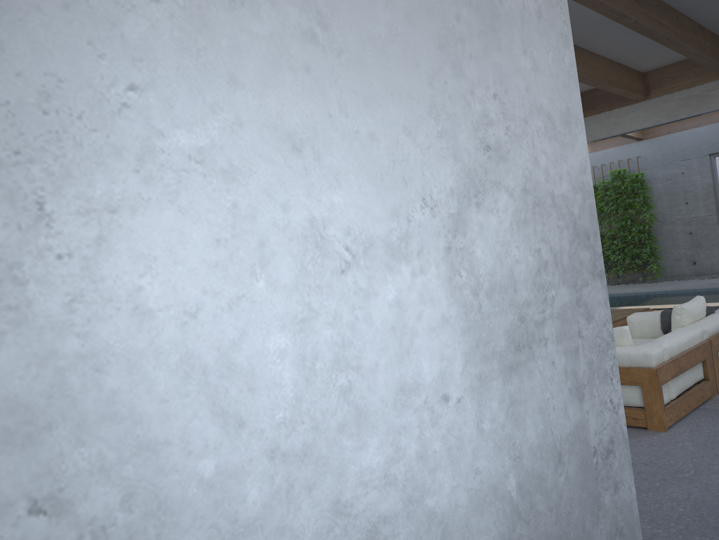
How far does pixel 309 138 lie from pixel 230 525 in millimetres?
660

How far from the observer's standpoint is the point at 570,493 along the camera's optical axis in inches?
63.0

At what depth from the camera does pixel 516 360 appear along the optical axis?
4.90 feet

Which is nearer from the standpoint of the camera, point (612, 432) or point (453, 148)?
point (453, 148)

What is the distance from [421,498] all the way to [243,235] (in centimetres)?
64

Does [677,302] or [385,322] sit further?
[677,302]

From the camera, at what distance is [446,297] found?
4.40 feet

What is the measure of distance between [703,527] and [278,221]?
267 centimetres

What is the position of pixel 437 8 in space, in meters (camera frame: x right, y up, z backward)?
(0.18, 0.59, -1.41)

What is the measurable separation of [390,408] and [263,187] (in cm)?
49

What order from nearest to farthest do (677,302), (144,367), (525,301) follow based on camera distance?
(144,367), (525,301), (677,302)

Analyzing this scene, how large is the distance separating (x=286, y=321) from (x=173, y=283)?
0.70 feet

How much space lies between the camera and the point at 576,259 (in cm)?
172

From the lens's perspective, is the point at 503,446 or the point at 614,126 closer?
the point at 503,446

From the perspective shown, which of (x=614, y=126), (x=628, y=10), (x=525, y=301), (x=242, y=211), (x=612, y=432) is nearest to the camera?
(x=242, y=211)

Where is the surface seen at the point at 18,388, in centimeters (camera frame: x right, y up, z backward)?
(-43, -15, -78)

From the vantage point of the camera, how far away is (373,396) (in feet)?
3.85

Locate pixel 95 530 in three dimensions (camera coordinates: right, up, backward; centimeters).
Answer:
(-35, -34, -82)

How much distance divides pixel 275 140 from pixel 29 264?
1.47 ft

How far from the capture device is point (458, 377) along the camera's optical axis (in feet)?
4.41

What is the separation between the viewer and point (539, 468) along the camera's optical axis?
152 cm

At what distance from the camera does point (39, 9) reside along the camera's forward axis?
0.83 meters

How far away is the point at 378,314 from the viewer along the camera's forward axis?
3.94ft
